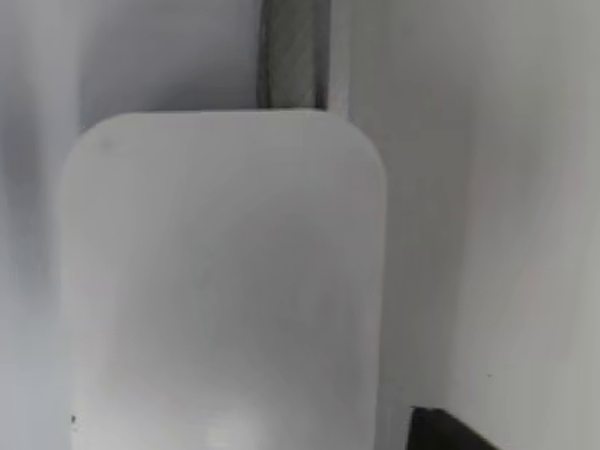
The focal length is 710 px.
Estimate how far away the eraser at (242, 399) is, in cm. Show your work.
Physical size ≈ 6.1 cm
Opposite edges: (73, 399), (376, 399)
Size in the image = 376 - 73 = 303 px
Depth = focal length · physical size / size in the image = 710 · 6.1 / 303 = 14.3 cm
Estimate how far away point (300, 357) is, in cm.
14.1
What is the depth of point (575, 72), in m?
0.163
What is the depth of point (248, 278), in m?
0.138
